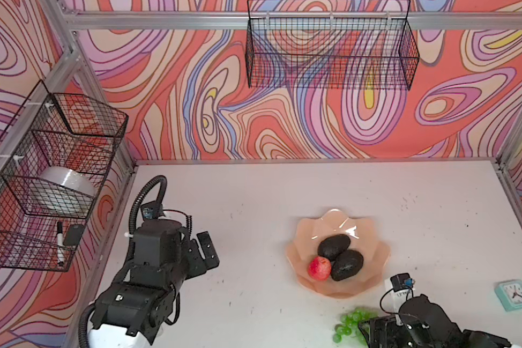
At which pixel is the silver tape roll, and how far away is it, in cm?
(71, 177), 74.9 cm
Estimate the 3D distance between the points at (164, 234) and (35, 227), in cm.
38.0
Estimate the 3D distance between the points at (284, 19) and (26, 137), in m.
0.59
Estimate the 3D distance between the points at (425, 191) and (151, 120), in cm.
83.9
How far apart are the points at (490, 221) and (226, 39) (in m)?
0.86
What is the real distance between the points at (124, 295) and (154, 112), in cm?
74.7
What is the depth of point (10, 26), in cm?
76.6
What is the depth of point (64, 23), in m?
0.90
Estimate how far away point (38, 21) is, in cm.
85.2
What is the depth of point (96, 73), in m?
1.03
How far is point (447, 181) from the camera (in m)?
1.22
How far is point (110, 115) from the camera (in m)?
0.87
